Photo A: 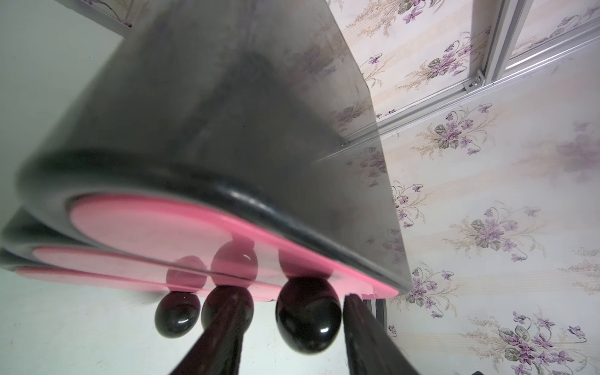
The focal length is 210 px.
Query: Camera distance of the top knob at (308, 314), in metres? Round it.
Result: 0.09
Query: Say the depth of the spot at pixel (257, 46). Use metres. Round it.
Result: 0.07
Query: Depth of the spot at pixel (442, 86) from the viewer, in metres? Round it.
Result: 0.52
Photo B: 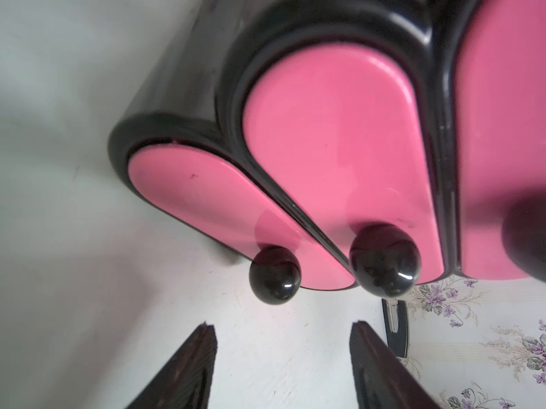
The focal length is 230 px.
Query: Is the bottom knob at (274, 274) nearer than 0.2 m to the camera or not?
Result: Yes
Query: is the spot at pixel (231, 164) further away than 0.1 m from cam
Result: No
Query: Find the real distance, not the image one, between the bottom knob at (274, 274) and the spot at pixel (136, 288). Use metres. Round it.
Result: 0.06
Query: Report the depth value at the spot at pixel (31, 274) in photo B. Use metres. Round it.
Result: 0.08
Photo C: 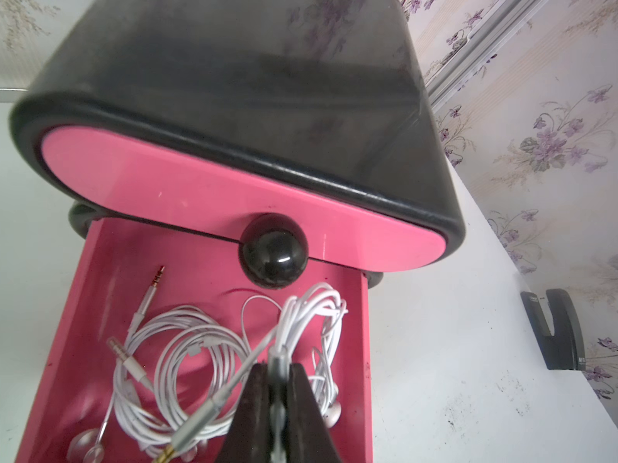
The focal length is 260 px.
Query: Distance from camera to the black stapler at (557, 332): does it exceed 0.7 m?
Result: No
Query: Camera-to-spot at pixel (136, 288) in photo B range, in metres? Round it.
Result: 0.11
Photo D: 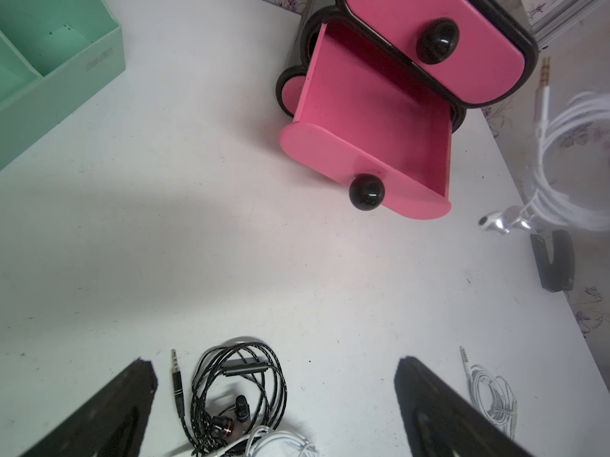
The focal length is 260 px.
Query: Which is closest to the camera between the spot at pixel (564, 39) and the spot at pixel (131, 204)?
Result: spot at pixel (131, 204)
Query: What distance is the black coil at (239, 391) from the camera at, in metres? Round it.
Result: 0.21
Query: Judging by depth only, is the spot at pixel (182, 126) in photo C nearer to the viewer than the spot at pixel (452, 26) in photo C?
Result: Yes
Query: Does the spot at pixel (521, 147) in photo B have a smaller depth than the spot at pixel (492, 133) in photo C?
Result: Yes
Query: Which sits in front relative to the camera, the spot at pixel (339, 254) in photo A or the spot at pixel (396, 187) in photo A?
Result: spot at pixel (339, 254) in photo A
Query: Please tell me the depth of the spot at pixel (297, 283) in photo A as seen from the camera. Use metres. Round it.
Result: 0.10
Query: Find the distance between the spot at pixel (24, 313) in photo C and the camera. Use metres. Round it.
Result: 0.17
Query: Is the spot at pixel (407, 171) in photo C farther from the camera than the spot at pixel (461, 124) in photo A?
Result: No
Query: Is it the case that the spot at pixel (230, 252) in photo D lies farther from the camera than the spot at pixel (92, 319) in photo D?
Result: Yes
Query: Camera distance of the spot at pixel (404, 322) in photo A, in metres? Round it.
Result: 0.57
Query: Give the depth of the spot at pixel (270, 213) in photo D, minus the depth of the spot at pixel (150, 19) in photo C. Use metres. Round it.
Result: 0.18
